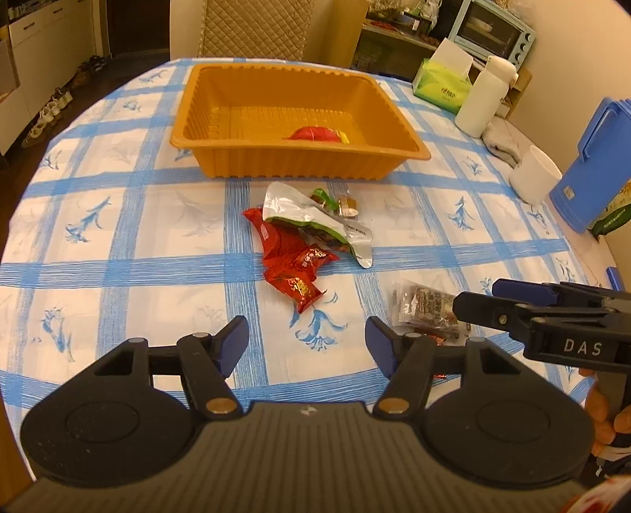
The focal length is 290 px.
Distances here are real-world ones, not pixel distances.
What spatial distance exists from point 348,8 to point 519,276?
44.01 inches

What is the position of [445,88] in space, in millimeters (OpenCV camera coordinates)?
(301, -354, 525)

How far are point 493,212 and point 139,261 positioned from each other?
0.463 metres

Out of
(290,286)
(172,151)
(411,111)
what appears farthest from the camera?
(411,111)

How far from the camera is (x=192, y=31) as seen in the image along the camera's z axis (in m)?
0.995

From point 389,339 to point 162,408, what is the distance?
0.080 m

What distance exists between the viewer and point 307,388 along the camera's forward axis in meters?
0.206

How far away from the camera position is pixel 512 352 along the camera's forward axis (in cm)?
25.3

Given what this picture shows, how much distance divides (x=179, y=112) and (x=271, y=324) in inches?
9.05

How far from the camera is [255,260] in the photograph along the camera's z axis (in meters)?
0.260

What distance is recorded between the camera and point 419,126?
475 mm

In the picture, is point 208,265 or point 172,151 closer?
point 208,265

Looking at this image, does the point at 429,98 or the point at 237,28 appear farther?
the point at 237,28

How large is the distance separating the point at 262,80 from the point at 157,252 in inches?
11.41

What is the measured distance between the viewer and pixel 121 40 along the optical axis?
193.8cm

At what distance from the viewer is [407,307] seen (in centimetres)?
24.0

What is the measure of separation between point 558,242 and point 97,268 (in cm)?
67.1

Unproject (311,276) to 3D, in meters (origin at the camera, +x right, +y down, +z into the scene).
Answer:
(0.003, 0.022, 0.247)

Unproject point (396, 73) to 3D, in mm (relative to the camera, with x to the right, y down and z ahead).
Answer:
(453, -907, 1274)

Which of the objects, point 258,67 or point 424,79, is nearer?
point 258,67

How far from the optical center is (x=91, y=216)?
248 millimetres

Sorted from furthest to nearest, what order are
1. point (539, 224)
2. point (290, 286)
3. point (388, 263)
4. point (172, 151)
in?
point (539, 224) → point (172, 151) → point (388, 263) → point (290, 286)

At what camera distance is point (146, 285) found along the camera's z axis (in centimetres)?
22.4
